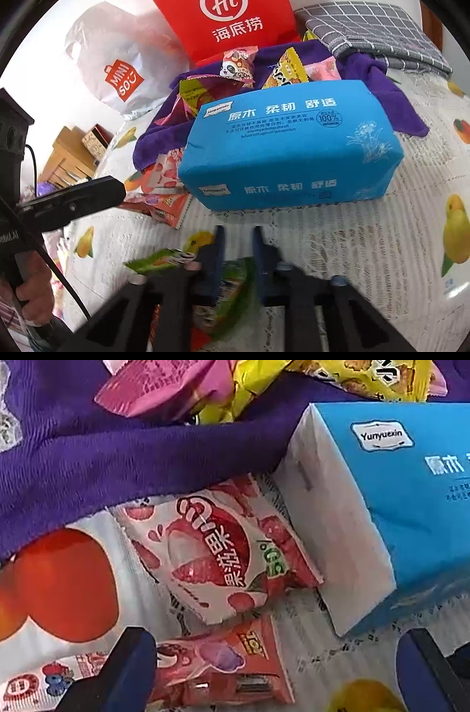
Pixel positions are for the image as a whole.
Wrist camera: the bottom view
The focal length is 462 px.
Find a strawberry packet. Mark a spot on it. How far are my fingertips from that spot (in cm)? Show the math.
Where the fingertips would meet: pixel (274, 637), depth ≈ 13.1 cm
Strawberry packet: pixel (217, 552), depth ≈ 19.1 cm
Forward = object depth - fingertip depth = 19.1 - 13.1 = 6.0 cm
Right of the fingertips ≈ -2.4 cm
Down from the fingertips ≈ -2.0 cm
Straight-line distance = sqrt(forward^2 + right^2 + down^2) = sqrt(6.0^2 + (-2.4)^2 + (-2.0)^2) = 6.8 cm
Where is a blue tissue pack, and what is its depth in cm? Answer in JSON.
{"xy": [434, 507], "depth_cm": 17.9}
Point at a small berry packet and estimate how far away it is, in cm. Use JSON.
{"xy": [30, 690], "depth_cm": 12.4}
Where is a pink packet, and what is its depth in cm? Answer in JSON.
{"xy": [225, 671], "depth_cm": 15.4}
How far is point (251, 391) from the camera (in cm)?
19.5
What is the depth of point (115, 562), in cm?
19.0
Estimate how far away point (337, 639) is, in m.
0.203
